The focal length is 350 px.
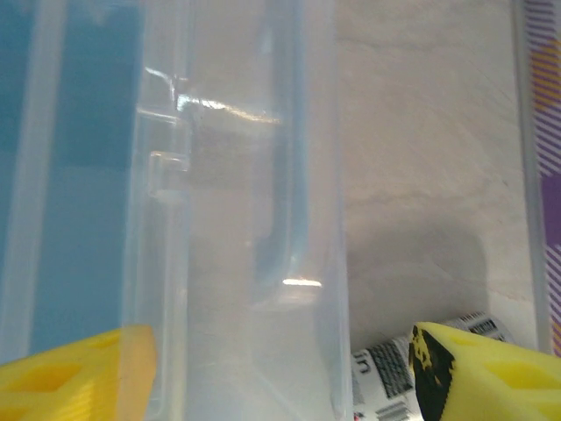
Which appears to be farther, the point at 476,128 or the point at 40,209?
the point at 476,128

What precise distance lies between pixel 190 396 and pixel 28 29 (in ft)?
1.09

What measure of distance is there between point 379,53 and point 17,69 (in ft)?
1.10

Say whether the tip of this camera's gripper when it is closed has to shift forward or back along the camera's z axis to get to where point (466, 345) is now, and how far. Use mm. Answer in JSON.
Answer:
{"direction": "back", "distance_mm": 17}

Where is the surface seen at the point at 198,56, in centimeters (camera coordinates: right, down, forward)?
(-7.2, -14.4, 31.8)

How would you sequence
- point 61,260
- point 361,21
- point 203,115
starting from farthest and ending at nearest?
point 361,21 > point 203,115 > point 61,260

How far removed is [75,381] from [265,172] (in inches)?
10.14

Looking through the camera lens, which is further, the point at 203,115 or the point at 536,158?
the point at 536,158

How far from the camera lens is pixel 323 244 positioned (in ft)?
1.01

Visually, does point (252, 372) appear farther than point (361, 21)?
No

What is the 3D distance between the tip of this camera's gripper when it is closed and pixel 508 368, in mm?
52

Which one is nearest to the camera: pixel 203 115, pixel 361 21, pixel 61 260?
pixel 61 260

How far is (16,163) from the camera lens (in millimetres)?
268

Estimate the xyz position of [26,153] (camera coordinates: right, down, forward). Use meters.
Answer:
(-0.198, -0.046, 0.271)

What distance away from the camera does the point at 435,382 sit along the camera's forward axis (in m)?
0.08

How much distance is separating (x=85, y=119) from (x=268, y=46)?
18.1 cm

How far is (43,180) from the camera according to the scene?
0.887ft

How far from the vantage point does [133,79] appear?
301mm

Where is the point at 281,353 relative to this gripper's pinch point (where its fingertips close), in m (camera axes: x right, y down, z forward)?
(0.003, 0.082, 0.191)

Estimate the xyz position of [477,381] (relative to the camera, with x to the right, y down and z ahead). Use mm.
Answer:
(37, 31, 63)

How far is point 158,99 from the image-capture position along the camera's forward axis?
30.3 cm

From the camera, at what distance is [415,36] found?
1.222 feet

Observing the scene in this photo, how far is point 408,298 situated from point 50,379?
301 mm

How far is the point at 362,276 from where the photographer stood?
0.31 metres

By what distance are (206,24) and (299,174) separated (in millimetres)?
169

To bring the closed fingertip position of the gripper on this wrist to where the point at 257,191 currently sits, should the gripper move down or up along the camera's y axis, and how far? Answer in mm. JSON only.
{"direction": "up", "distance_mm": 53}

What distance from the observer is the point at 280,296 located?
292 mm
